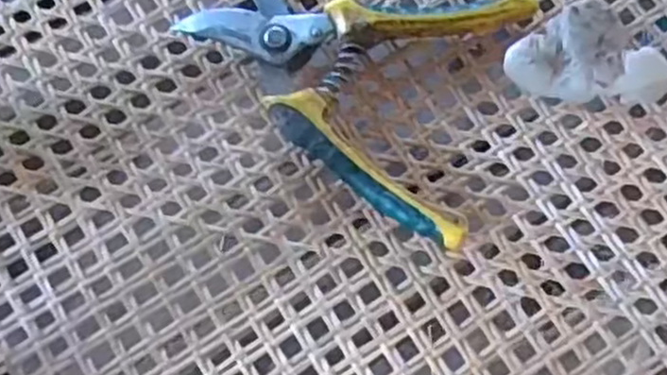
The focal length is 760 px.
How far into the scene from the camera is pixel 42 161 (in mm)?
395

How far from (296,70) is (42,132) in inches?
5.29

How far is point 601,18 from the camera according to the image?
14.89 inches

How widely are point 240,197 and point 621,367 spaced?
20.0 cm

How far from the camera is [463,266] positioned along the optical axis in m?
0.37

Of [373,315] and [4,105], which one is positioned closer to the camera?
[373,315]

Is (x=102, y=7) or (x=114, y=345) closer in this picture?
(x=114, y=345)

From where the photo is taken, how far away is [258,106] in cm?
39.5

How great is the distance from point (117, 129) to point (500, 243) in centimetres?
20.4

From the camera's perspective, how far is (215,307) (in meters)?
0.37

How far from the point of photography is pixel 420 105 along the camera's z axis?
0.39 m

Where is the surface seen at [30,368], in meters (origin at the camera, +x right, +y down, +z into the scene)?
(-0.141, 0.084, 0.366)

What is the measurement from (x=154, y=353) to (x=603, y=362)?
0.21 metres

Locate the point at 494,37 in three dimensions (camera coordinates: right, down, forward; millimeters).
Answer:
(86, -81, 399)

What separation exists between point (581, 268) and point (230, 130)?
189mm

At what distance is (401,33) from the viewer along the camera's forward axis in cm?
38.9

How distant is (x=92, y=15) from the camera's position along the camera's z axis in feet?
1.36

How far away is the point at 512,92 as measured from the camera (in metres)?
0.39

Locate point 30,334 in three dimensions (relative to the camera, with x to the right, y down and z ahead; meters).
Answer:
(-0.143, 0.070, 0.371)
